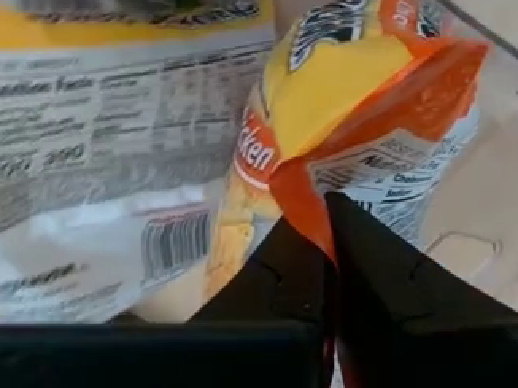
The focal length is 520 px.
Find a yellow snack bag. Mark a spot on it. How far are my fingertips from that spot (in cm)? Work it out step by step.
Where the fingertips would meet: at (315, 210), depth ≈ 11.0 cm
Yellow snack bag: at (92, 100), depth ≈ 15.0 cm
Ahead = object depth - fingertip depth = 15.0 - 11.0 = 4.0 cm
Right of the fingertips ≈ -6.1 cm
Down from the fingertips ≈ -2.5 cm
Total distance = √(ahead² + right² + down²) = √(4.0² + (-6.1)² + (-2.5)²) = 7.7 cm
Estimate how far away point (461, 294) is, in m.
0.063
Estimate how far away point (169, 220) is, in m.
0.182
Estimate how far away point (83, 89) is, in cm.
14.6
